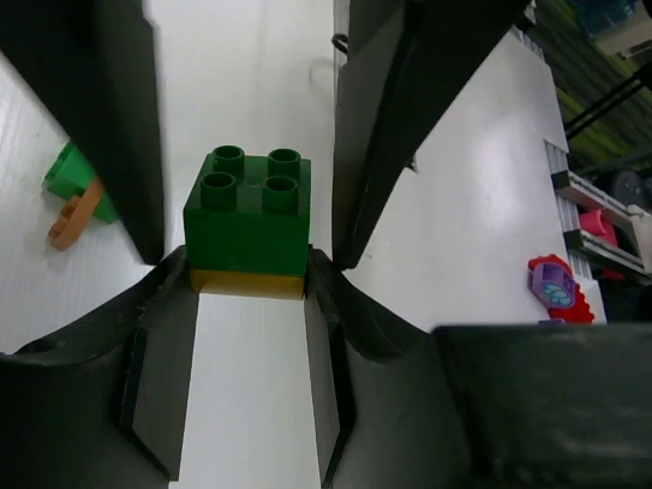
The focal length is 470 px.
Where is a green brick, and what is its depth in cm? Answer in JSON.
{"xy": [247, 225], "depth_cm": 11.7}
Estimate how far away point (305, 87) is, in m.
0.49
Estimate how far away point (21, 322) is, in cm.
27.1
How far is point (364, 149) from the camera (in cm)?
9.5
